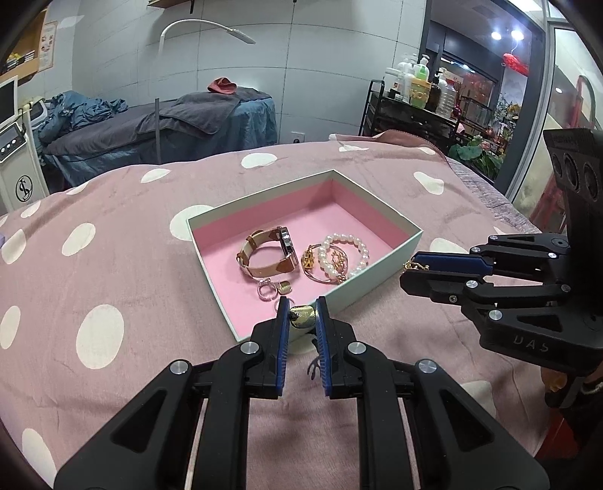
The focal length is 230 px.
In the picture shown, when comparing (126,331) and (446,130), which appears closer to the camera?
(126,331)

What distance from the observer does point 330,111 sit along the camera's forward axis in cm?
120.2

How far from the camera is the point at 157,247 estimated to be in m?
0.240

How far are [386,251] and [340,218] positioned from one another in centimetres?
7.6

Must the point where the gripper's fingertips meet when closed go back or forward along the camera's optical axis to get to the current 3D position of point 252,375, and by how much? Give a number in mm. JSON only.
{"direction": "back", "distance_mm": 60}

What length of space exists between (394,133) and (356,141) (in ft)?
0.404

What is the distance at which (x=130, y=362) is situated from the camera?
5.38 inches

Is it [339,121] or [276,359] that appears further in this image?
[339,121]

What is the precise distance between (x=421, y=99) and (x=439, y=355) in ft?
2.987

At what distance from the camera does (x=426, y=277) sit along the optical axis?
12.6 cm

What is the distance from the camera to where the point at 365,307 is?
0.206m

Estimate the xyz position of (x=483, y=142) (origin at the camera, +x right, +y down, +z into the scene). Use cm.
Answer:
(203.8, -112.2, 179.6)

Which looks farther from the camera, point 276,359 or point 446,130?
point 446,130

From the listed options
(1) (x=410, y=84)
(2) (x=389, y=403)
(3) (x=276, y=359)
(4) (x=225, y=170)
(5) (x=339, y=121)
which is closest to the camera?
(2) (x=389, y=403)

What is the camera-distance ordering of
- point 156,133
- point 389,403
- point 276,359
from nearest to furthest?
point 389,403
point 276,359
point 156,133

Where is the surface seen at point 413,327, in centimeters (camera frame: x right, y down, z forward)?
(10.5, 7.8, 18.8)

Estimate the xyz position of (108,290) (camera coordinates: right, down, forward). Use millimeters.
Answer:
(-209, 51, 183)

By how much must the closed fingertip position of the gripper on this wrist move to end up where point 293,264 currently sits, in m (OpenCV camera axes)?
(-0.007, -0.015, 0.091)

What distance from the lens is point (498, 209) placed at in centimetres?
39.9

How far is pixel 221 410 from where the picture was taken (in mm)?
49

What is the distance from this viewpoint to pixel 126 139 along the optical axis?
0.694 m

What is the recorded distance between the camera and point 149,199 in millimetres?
306

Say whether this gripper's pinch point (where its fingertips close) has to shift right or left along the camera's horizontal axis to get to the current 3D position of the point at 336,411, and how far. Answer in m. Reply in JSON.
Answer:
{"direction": "right", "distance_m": 0.027}

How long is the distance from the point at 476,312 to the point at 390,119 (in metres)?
0.878

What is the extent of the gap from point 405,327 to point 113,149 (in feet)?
3.938

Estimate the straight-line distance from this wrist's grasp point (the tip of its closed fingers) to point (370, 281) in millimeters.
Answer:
93

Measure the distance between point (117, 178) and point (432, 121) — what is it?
40.61 inches
